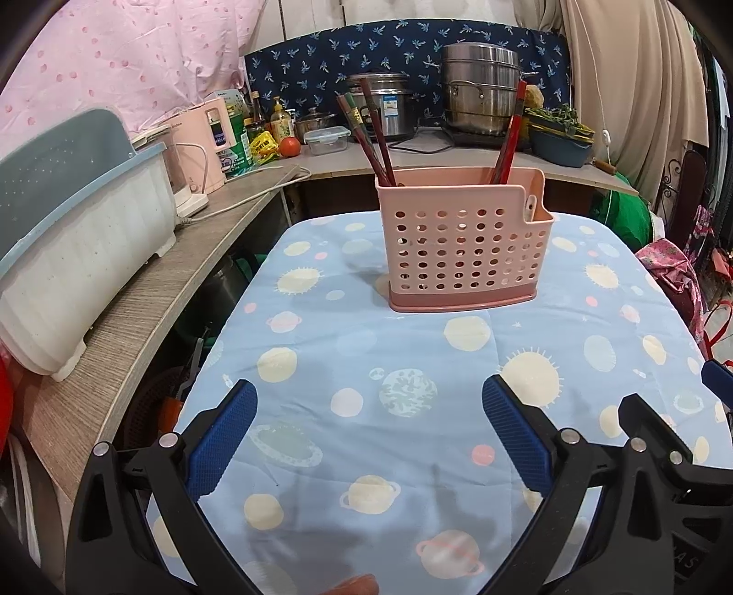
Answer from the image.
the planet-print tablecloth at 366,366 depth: 27.1 cm
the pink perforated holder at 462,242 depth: 25.8 cm
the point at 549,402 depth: 20.6 cm
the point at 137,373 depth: 21.4 cm
